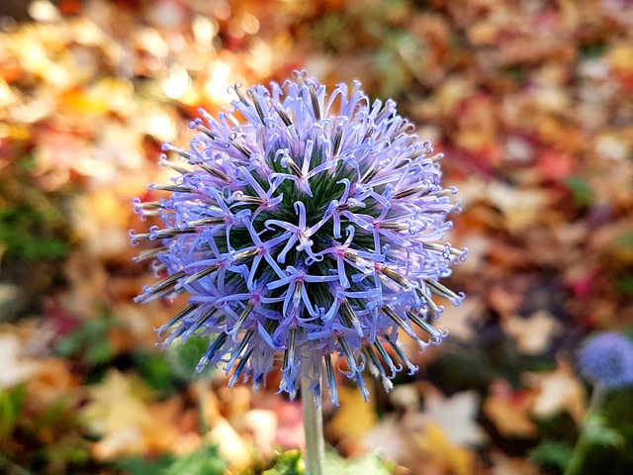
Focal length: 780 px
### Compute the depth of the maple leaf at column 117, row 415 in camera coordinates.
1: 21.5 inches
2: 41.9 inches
1

